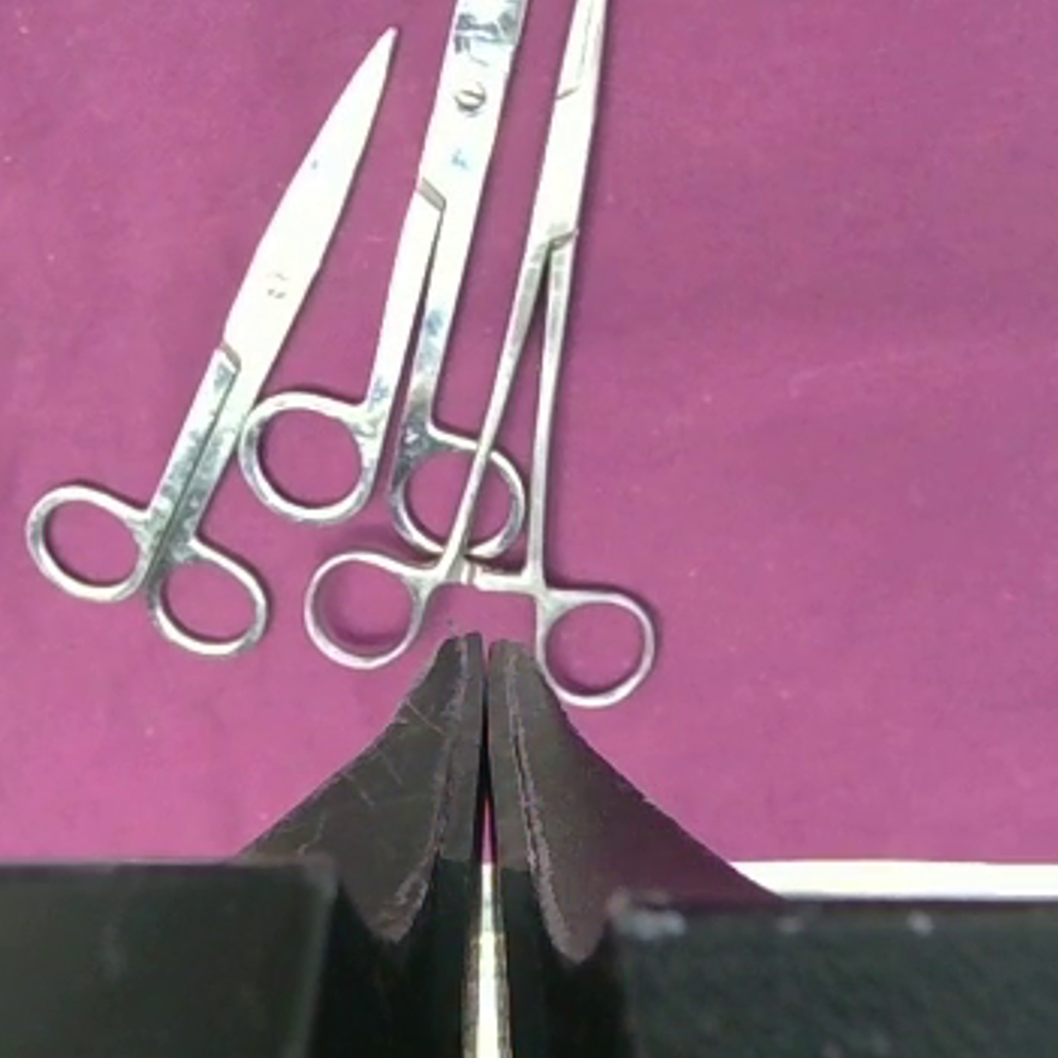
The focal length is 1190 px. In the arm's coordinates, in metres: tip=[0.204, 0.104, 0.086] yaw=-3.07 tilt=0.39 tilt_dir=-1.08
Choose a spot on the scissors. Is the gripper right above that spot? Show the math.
Scissors: at (302, 227)
Where the gripper would land: (559, 417)
Offset right in the picture ≈ -0.045 m
Offset up in the picture ≈ 0.033 m
Picture right, in the arm's axes = (cos(yaw), sin(yaw)) = (cos(-3.07), sin(-3.07)) = (-0.997, -0.072)
Picture up, in the arm's axes = (-sin(yaw), cos(yaw)) = (0.072, -0.997)
Move = offset right · picture right + offset up · picture up = -0.045 · (-0.997, -0.072) + 0.033 · (0.072, -0.997) = (0.047, -0.030) m
Target = tip + move = (0.204, 0.104) + (0.047, -0.030) = (0.251, 0.074) m
Length of the move = √(0.047² + (-0.030)²) = 0.056 m
Lined up (within 0.02 m)? 0.056 ≥ 0.02, so no
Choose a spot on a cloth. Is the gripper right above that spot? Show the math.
Cloth: at (1005, 85)
Where the gripper would land: (559, 417)
Offset right in the picture ≈ 0.064 m
Offset up in the picture ≈ 0.060 m
Picture right, in the arm's axes = (cos(yaw), sin(yaw)) = (cos(-3.07), sin(-3.07)) = (-0.997, -0.072)
Picture up, in the arm's axes = (-sin(yaw), cos(yaw)) = (0.072, -0.997)
Move = offset right · picture right + offset up · picture up = 0.064 · (-0.997, -0.072) + 0.060 · (0.072, -0.997) = (-0.059, -0.064) m
Target = tip + move = (0.204, 0.104) + (-0.059, -0.064) = (0.145, 0.040) m
Length of the move = √((-0.059)² + (-0.064)²) = 0.087 m
Lined up (within 0.02 m)? 0.087 ≥ 0.02, so no
